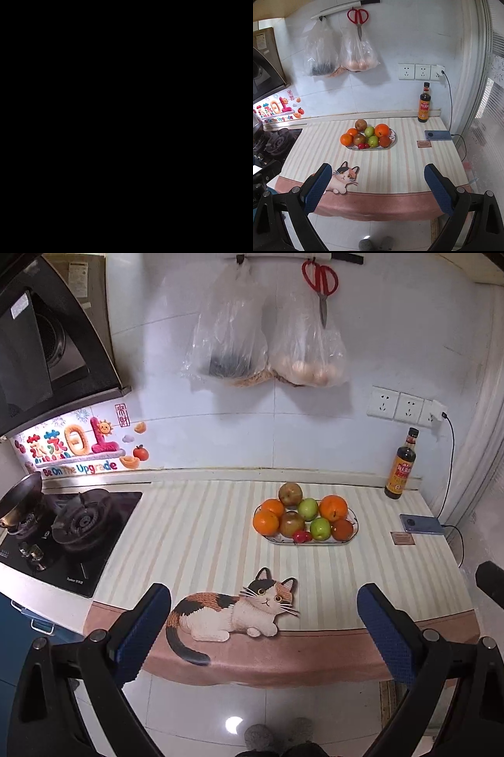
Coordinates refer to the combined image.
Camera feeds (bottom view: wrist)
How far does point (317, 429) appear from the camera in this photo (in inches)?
25.18

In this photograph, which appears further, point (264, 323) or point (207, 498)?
point (207, 498)

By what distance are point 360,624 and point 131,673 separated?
47.3cm

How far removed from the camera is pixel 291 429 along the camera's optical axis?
648 mm

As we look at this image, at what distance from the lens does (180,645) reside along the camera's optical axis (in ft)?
1.30

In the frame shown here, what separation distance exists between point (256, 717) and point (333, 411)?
126.4 cm

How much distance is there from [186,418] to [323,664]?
27.59 inches

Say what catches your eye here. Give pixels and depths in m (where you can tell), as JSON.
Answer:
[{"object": "charging phone", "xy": [421, 523], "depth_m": 0.600}, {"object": "pan", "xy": [18, 496]}, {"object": "oval patterned plate", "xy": [354, 532], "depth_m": 0.563}, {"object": "sauce bottle", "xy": [401, 469], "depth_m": 0.618}, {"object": "gas stove", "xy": [70, 532], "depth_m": 0.578}]

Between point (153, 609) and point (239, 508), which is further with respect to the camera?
point (239, 508)

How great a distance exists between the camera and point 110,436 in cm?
68.7

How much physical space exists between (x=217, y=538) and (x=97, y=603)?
0.36 m

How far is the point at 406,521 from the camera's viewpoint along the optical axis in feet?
1.99

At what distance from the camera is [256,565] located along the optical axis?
1.764ft

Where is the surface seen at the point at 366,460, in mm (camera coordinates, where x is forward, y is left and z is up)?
(691, -364, 146)

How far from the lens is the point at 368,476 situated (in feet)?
2.36

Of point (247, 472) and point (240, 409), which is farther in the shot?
point (247, 472)

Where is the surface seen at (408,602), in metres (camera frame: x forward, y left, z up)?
(0.428, -0.360, -0.223)

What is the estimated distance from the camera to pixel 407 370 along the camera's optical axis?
46.8 cm
